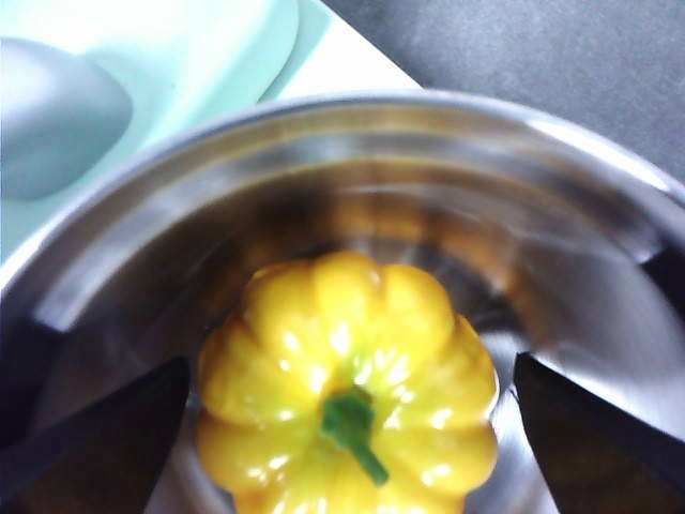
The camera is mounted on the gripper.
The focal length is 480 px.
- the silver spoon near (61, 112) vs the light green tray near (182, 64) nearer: the silver spoon
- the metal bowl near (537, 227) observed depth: 4 inches
